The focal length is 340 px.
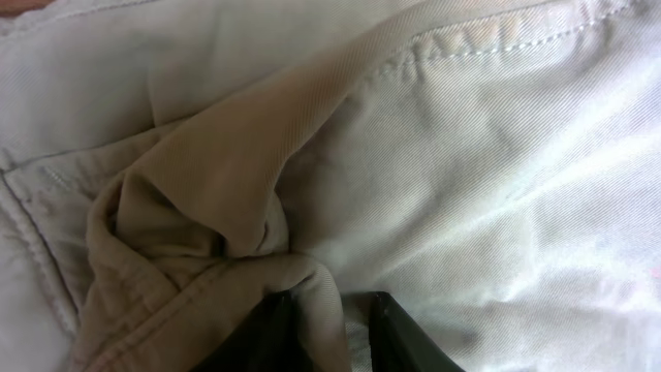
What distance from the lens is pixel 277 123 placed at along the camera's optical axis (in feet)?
0.327

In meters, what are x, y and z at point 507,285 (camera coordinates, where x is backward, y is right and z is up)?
(-0.108, 0.057, -0.032)

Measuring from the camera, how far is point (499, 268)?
107mm

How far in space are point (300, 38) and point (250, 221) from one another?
0.059 meters

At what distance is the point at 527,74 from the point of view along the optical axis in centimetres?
10.1

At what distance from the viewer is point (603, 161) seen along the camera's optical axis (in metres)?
0.105

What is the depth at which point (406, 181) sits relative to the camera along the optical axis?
103 mm

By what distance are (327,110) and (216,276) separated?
61mm

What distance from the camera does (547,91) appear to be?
0.328ft

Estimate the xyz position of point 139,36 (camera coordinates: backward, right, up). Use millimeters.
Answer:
(-102, -59, 46)

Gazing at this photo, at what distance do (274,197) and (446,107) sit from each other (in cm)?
5.9

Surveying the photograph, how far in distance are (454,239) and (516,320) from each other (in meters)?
0.034

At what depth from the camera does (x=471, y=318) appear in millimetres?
108

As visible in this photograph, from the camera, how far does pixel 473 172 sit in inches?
3.99

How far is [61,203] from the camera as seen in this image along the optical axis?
0.108 metres

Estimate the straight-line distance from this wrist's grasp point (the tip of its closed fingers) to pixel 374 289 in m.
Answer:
0.019

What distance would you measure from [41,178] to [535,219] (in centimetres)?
16.0

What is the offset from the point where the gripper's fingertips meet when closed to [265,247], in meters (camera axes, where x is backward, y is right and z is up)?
(-0.008, -0.019, 0.015)

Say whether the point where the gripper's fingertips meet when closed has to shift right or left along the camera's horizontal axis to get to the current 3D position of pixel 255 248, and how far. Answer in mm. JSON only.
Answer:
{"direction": "left", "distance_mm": 22}

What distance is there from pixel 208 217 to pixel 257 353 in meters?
0.051

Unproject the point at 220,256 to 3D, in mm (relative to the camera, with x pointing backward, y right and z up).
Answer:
(-106, -35, -22)
